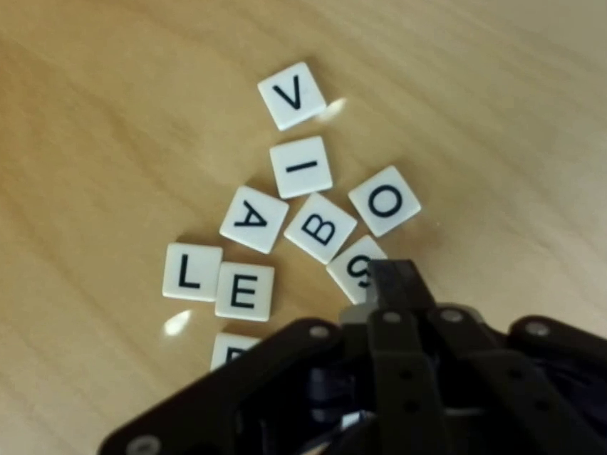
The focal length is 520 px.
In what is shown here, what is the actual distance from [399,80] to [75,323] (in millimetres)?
142

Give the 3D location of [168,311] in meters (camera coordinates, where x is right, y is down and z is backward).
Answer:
(-0.047, 0.029, -0.181)

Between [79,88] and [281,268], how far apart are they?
0.317 feet

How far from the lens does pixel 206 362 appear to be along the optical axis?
0.588 ft

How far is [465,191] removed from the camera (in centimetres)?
18.2

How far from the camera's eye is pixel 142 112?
18.6 cm

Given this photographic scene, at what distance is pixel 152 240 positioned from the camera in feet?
0.60

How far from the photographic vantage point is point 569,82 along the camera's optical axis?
18.4 centimetres

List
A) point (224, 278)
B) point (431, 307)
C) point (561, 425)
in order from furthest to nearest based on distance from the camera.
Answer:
point (224, 278) → point (431, 307) → point (561, 425)

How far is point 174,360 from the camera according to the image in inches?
7.08

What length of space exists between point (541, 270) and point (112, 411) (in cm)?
15.5

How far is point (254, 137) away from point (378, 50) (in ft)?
0.18

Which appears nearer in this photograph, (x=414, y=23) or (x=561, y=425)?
(x=561, y=425)

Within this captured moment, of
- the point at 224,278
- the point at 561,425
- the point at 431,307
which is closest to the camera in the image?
the point at 561,425

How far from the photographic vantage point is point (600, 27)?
18.5 cm

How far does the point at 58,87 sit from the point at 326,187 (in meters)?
0.10

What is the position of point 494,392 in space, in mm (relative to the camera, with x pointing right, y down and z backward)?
(34, 30, -93)

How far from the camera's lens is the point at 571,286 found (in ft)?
0.59

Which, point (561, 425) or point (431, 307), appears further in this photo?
point (431, 307)

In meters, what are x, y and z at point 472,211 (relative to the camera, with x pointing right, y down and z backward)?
(0.059, -0.005, -0.181)

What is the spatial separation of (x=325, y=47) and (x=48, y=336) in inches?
5.54

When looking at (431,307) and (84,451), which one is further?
(84,451)

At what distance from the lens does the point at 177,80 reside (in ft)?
0.61
